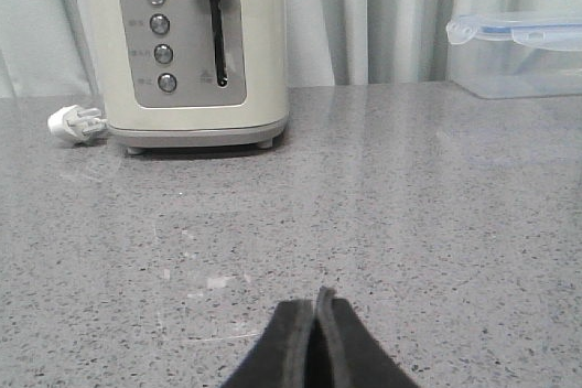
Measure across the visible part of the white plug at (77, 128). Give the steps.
Real span ≈ 3.3 cm
Edges: (76, 105), (78, 143)
Span in the image = √((78 − 76)² + (143 − 105)²) = 38 px
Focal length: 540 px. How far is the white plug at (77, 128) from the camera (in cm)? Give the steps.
Distance = focal length × real span ÷ span in the image = 540 × 3.3 ÷ 38 = 46.9 cm
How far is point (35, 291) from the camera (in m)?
0.269
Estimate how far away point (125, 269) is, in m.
0.286
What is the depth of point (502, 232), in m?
0.316
